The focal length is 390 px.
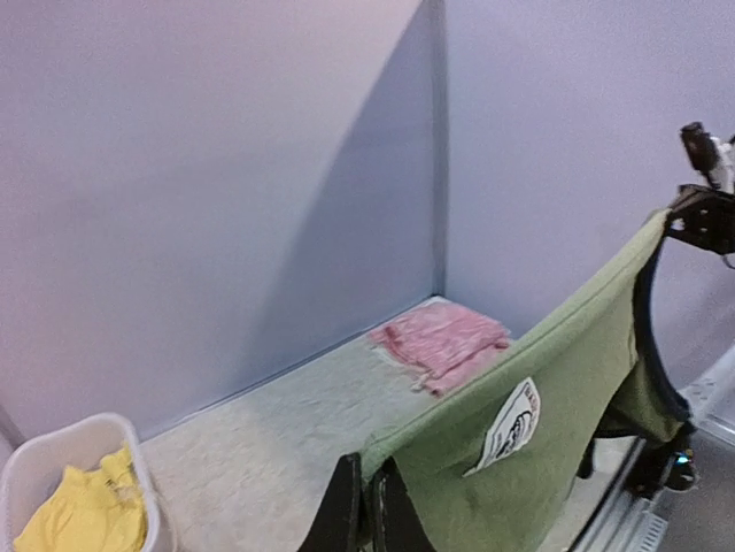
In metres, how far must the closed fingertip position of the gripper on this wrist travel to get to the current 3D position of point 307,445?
0.692

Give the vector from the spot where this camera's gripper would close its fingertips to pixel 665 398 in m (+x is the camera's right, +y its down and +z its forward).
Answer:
(0.355, 0.098, 0.257)

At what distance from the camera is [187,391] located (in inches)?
30.36

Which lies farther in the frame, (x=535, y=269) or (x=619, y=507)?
(x=535, y=269)

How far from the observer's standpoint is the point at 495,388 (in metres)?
0.120

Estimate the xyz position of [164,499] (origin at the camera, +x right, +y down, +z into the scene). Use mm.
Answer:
(-372, 427, 578)

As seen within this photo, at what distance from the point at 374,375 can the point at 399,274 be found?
319 mm

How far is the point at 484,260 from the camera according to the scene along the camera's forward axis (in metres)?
1.057

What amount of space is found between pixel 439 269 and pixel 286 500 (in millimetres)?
811

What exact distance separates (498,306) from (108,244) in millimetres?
971

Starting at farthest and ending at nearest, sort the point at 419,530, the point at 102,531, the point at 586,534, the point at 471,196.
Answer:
the point at 471,196 → the point at 586,534 → the point at 102,531 → the point at 419,530

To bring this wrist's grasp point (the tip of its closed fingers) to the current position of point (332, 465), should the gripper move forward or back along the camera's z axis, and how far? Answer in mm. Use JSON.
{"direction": "forward", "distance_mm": 574}

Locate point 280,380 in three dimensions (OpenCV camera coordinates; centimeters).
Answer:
(-19.8, 26.0, 88.7)

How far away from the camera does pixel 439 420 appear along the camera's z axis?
103 millimetres

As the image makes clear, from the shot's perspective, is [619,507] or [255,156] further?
[255,156]

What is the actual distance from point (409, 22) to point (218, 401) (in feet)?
3.339

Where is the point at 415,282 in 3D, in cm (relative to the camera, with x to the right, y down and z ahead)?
(15.0, 3.6, 115.2)

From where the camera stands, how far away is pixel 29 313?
51.6 centimetres

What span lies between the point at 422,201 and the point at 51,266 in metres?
0.907

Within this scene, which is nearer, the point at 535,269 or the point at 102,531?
the point at 102,531

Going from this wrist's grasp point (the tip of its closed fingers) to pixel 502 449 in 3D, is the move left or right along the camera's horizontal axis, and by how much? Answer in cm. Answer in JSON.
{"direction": "right", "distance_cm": 5.2}

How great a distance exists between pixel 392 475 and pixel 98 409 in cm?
82.6

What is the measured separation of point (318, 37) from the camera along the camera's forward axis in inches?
27.89

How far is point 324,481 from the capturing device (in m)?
0.634

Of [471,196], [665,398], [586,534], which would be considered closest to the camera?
[665,398]

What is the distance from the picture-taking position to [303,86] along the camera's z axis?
0.733 metres

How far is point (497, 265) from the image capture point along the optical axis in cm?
102.3
